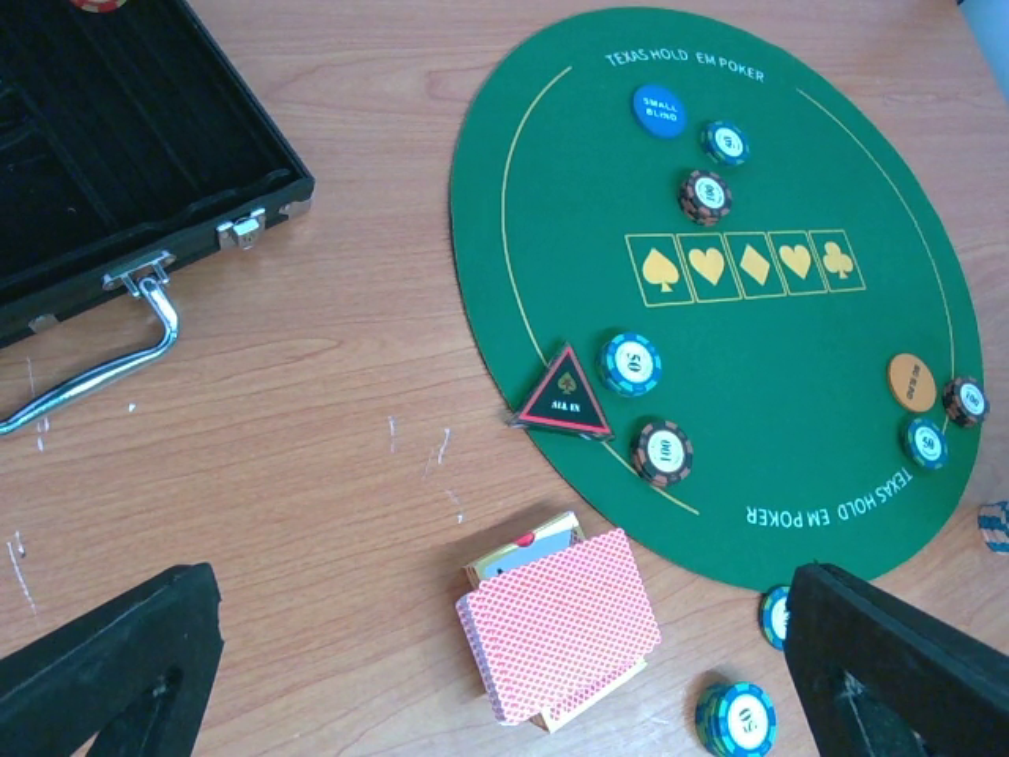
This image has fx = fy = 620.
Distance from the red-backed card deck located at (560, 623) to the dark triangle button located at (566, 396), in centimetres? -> The distance of the dark triangle button located at (566, 396) from the red-backed card deck located at (560, 623) is about 13.0 centimetres.
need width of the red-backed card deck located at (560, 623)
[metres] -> The physical width of the red-backed card deck located at (560, 623) comes out to 0.095 metres.
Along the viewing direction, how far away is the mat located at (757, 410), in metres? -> From the viewpoint of this photo, the mat located at (757, 410) is 0.433 metres away.
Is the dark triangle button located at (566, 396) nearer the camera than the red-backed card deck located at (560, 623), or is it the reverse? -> In the depth comparison of the dark triangle button located at (566, 396) and the red-backed card deck located at (560, 623), the closer one is the red-backed card deck.
